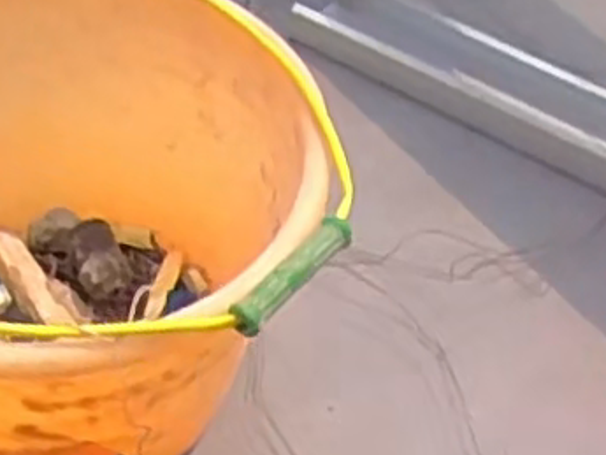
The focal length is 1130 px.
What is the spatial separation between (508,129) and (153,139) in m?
0.311

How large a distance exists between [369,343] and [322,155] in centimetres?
22.8

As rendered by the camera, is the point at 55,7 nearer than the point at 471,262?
Yes

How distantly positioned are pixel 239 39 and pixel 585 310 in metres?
0.318

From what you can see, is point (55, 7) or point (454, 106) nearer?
point (55, 7)

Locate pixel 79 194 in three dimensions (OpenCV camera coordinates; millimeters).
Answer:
(-155, -23, 790)

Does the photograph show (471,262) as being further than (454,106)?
No

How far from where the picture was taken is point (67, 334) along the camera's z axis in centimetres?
49.5

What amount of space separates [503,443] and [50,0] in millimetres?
391

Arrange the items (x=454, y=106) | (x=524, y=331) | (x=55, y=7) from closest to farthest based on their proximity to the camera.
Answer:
(x=55, y=7) < (x=524, y=331) < (x=454, y=106)

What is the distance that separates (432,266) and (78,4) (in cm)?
29.7

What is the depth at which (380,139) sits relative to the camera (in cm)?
92.7

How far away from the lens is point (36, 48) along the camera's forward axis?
0.711 m

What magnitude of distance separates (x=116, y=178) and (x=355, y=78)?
27.1 cm

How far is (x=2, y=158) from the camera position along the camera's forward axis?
2.518 ft

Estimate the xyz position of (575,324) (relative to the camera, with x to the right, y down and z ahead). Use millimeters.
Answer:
(188, 67, 777)

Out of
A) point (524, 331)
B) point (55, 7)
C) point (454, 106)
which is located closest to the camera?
point (55, 7)

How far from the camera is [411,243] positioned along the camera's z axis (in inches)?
31.13

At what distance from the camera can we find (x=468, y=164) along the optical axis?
0.907 meters

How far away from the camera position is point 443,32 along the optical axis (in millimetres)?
993

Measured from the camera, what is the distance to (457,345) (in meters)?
0.768

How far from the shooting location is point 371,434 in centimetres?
71.6

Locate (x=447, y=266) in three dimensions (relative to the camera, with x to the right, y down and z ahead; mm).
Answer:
(101, 27, 791)
